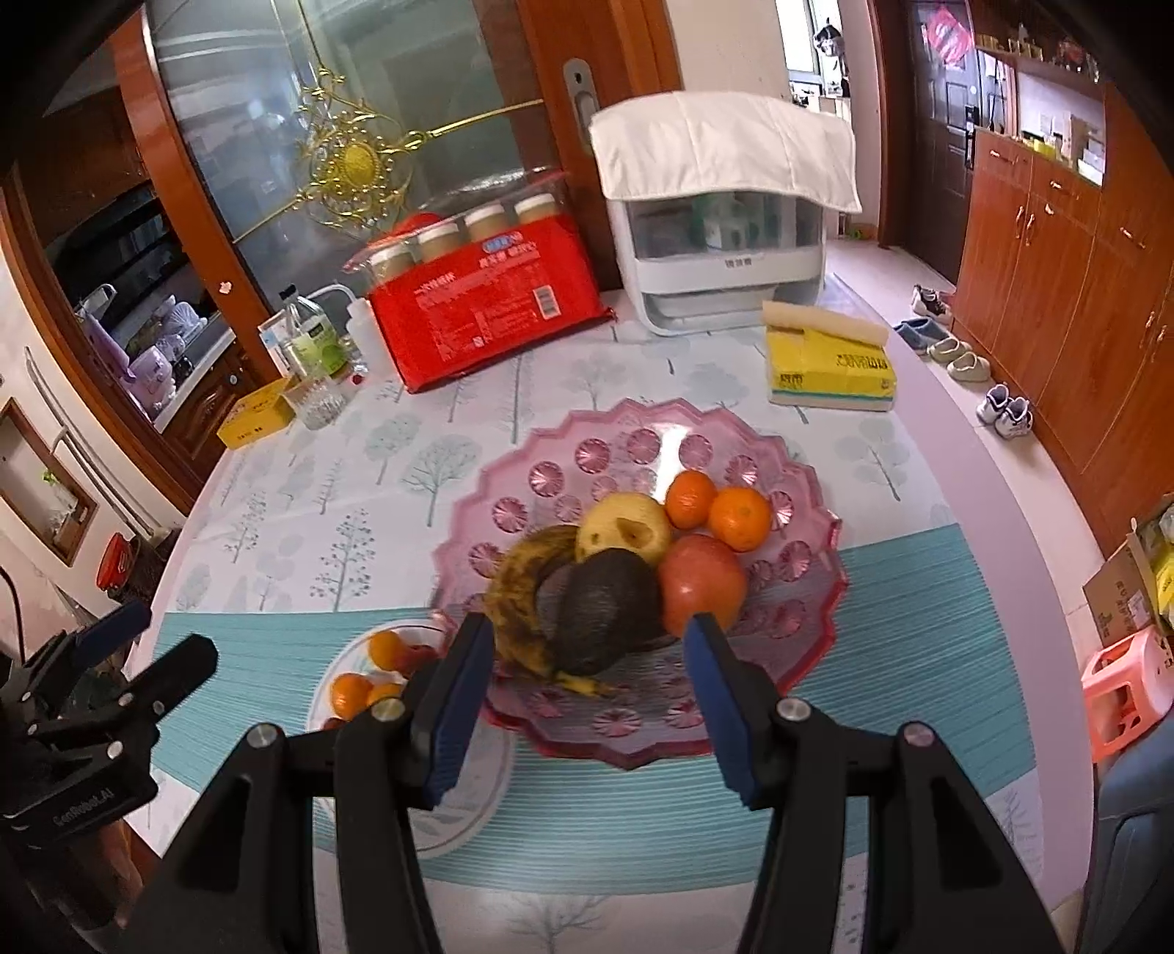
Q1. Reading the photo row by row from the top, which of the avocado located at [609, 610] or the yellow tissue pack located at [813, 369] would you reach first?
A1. the yellow tissue pack

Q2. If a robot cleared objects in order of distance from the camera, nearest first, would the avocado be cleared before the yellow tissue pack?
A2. yes

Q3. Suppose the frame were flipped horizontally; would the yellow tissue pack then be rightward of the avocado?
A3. no

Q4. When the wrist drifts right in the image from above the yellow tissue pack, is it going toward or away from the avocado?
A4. away from

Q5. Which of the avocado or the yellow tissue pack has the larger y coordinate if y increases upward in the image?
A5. the yellow tissue pack

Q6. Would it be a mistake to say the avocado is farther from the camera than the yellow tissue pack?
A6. yes

